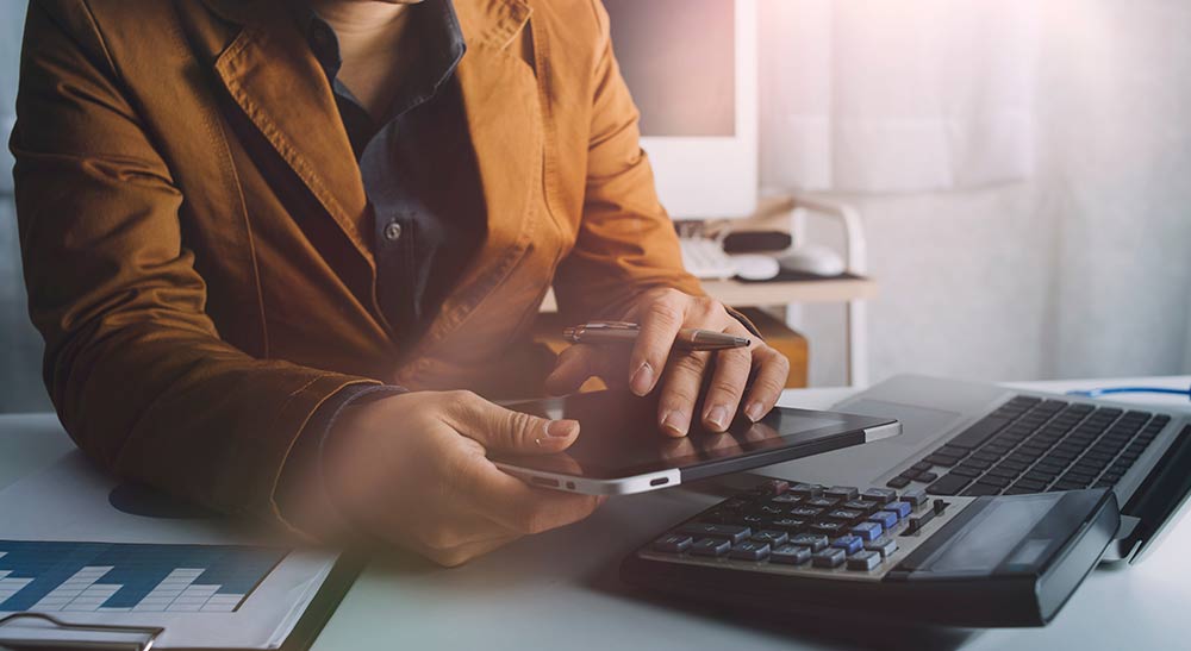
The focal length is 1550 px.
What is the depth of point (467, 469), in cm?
63.8
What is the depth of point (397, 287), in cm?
102.1
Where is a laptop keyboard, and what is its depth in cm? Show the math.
Position in the image: (1037, 450)
Edge pixels: (887, 483), (1168, 421)
Size in pixels = sqrt((1168 - 887)**2 + (483 - 421)**2) = 288 px
True size ~ 14.2 cm
Depth = focal length * true size / size in pixels = 1550 * 14.2 / 288 = 76.4 cm
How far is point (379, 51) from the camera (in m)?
1.03
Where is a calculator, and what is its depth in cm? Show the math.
Position in the image: (885, 555)
Edge pixels: (621, 565), (1103, 551)
Size in pixels = sqrt((1103 - 621)**2 + (565 - 551)**2) = 482 px
True size ~ 18.8 cm
Depth = focal length * true size / size in pixels = 1550 * 18.8 / 482 = 60.5 cm
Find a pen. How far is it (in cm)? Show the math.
Position in the image: (634, 329)
Edge pixels: (562, 331), (748, 343)
Size in pixels = sqrt((748 - 562)**2 + (343 - 331)**2) = 186 px
True size ~ 9.8 cm
Depth = focal length * true size / size in pixels = 1550 * 9.8 / 186 = 81.7 cm
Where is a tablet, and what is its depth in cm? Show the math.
Position in the image: (667, 458)
Edge pixels: (492, 458), (899, 430)
Size in pixels = sqrt((899 - 492)**2 + (458 - 430)**2) = 408 px
True size ~ 17.5 cm
Depth = focal length * true size / size in pixels = 1550 * 17.5 / 408 = 66.5 cm
